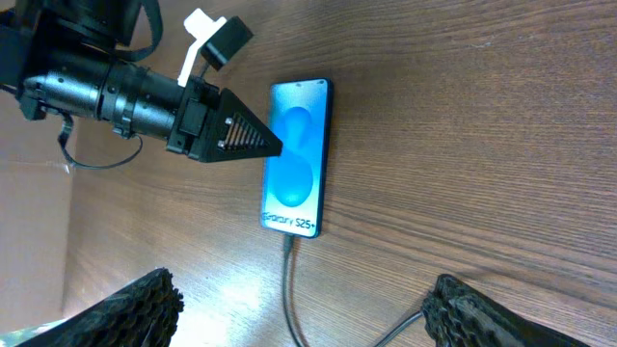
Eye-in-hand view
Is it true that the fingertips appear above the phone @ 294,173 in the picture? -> no
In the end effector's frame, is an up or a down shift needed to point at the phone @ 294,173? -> down
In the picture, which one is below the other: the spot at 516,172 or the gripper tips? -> the gripper tips
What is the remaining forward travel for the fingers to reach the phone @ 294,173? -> 221 mm
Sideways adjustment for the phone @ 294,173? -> left by 13 mm
